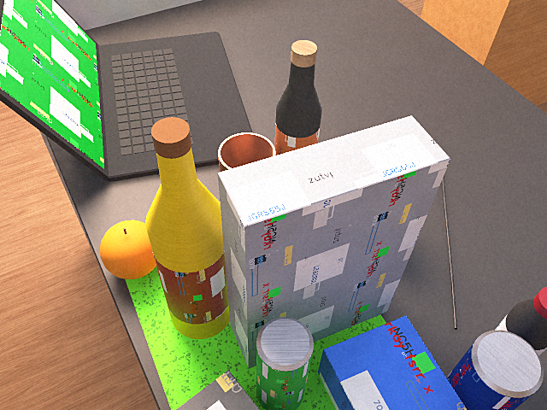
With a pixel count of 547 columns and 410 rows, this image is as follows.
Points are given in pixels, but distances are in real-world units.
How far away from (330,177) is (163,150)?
0.438ft

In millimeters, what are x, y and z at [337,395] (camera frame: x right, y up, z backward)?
(67, -201, -546)

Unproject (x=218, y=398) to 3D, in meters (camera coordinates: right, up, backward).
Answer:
(-0.053, -0.187, -0.500)

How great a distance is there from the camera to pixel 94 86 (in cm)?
86.4

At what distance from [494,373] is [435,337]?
0.500ft

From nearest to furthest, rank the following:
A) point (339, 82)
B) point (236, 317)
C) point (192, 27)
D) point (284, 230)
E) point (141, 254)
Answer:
1. point (284, 230)
2. point (236, 317)
3. point (141, 254)
4. point (339, 82)
5. point (192, 27)

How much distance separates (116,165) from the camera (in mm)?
778

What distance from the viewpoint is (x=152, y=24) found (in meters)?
1.041

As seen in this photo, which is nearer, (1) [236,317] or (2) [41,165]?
(1) [236,317]

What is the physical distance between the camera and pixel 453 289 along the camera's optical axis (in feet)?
2.188

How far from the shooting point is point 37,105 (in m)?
0.675

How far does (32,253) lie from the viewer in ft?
4.844

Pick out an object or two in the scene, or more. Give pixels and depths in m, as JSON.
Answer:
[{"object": "can", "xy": [283, 363], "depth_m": 0.461}, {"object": "bottle", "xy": [187, 237], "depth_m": 0.465}]

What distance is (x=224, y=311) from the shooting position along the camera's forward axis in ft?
1.954

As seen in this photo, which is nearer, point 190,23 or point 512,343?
point 512,343

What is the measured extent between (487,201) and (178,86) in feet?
1.771

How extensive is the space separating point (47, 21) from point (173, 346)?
1.829 feet

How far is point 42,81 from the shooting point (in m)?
0.716
